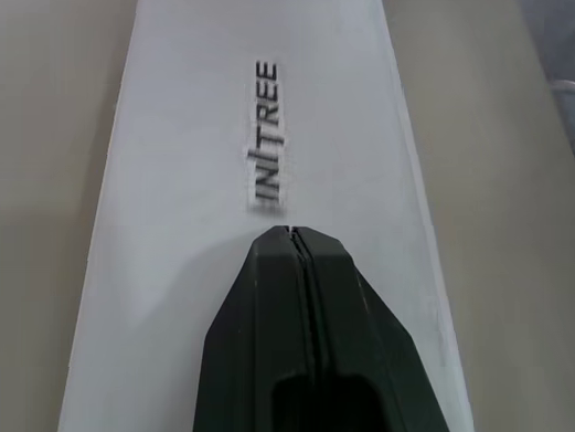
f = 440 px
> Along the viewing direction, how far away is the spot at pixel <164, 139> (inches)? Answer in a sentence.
The camera sees the spot at pixel <164, 139> at a depth of 4.2 inches.
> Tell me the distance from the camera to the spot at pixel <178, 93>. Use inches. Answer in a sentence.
The camera is separated from the spot at pixel <178, 93> by 4.4 inches.
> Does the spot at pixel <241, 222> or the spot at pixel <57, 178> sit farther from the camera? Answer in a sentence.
When the spot at pixel <241, 222> and the spot at pixel <57, 178> are compared by camera distance, the farther is the spot at pixel <57, 178>.
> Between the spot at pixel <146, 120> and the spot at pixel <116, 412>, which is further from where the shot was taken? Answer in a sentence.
Comparing the spot at pixel <146, 120> and the spot at pixel <116, 412>, the more distant object is the spot at pixel <146, 120>.
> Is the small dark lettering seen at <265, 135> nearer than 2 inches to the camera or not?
no
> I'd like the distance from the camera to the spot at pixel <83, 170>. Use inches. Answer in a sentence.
The range from the camera to the spot at pixel <83, 170> is 4.7 inches.
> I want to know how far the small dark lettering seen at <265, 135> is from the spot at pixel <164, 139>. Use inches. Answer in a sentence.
The 3D distance between the small dark lettering seen at <265, 135> and the spot at pixel <164, 139> comes to 1.0 inches.
